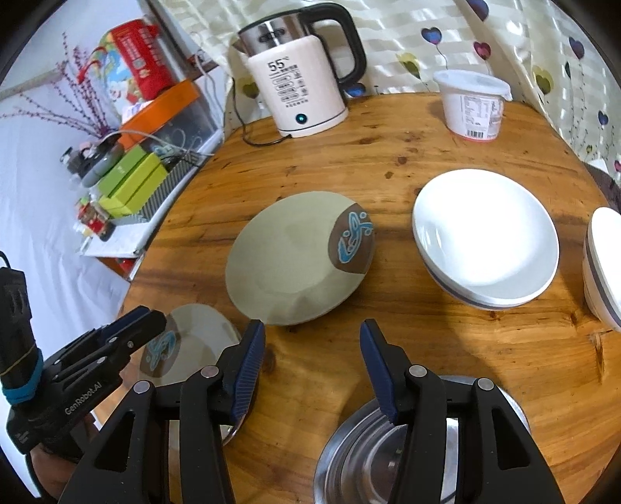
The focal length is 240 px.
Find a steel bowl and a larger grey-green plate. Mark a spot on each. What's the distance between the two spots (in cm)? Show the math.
Steel bowl: pixel (380, 460), depth ≈ 10.8 cm
Larger grey-green plate: pixel (294, 259), depth ≈ 22.9 cm
Gap in the image plane ≈ 14.1 cm
Depth gap = 22.9 - 10.8 = 12.1 cm
Total distance = √(gap in the image plane² + depth gap²) = √(14.1² + 12.1²) = 18.6 cm
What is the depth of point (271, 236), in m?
0.251
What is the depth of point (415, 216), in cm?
14.3
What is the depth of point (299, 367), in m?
0.177
